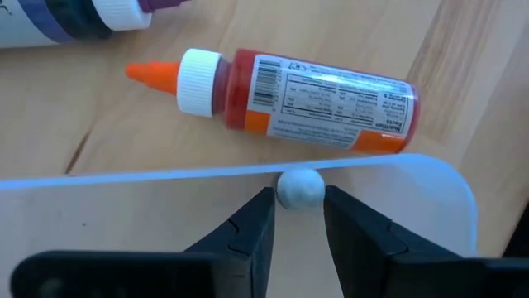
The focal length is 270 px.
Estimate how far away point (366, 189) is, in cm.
14.1
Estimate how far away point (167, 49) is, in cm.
13.1
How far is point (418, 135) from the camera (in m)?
0.14
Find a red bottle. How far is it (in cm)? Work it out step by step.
Pixel: (285, 98)
Opposite edges: (128, 67), (416, 123)
Apparent size = √((416 − 128)² + (123 − 67)²) = 293 px
Real size ≈ 12.1 cm
Distance = focal length × real size / apparent size = 270 × 12.1 / 293 = 11.2 cm
